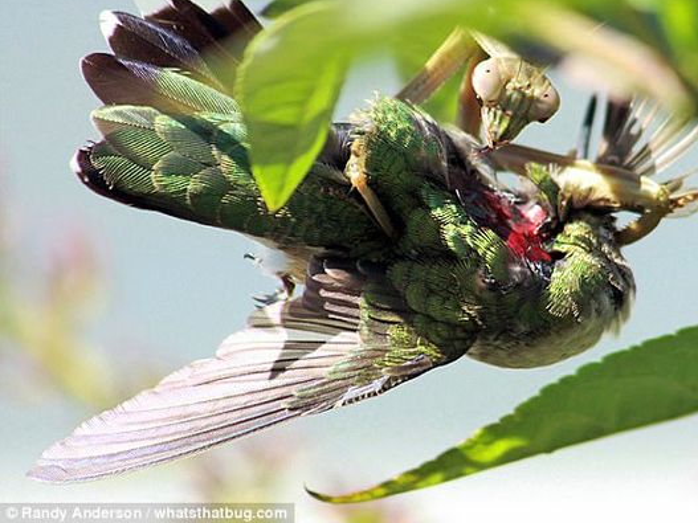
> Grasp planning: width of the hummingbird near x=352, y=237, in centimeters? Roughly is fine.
3 cm
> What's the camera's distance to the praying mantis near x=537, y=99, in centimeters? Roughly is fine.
18 cm
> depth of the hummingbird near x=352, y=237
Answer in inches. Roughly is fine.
8 in
